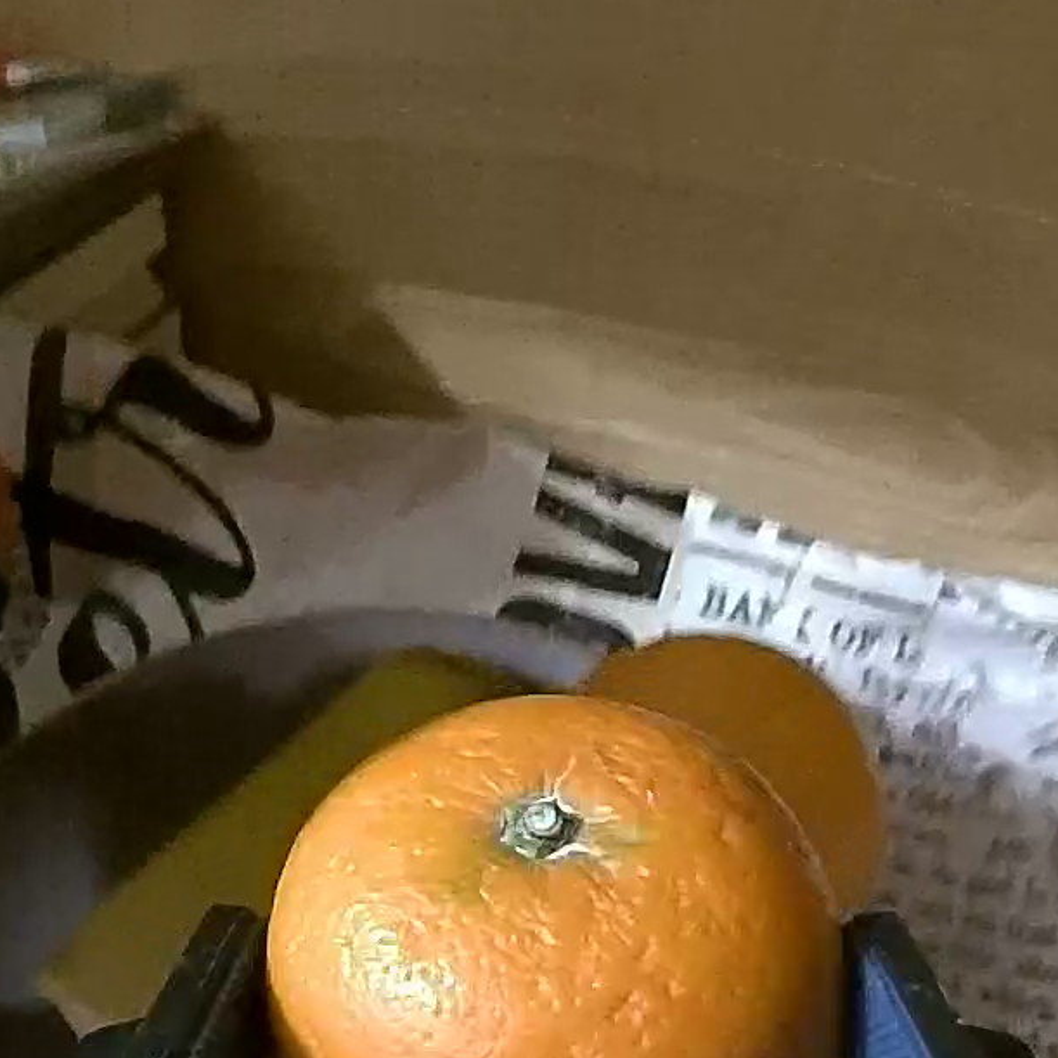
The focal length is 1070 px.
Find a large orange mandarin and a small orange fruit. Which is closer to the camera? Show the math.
Large orange mandarin: at (553, 932), depth ≈ 9.5 cm
Small orange fruit: at (735, 690), depth ≈ 17.9 cm
Depths: 9.5 < 17.9
Closer to the camera: large orange mandarin
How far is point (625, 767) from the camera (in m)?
0.11
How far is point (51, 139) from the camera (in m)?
0.24
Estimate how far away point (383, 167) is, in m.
0.27
